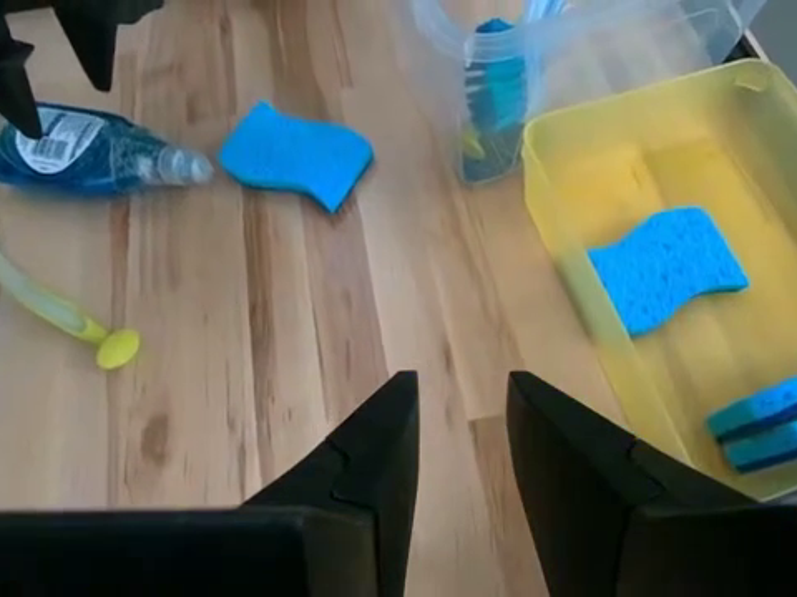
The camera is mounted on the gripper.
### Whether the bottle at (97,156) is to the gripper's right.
no

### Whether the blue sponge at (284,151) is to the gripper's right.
no

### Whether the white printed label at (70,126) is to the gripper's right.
no

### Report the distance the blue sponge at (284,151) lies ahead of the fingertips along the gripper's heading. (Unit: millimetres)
approximately 330 mm

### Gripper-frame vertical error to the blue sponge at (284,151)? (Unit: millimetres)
up by 16 mm

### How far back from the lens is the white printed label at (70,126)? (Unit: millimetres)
approximately 400 mm

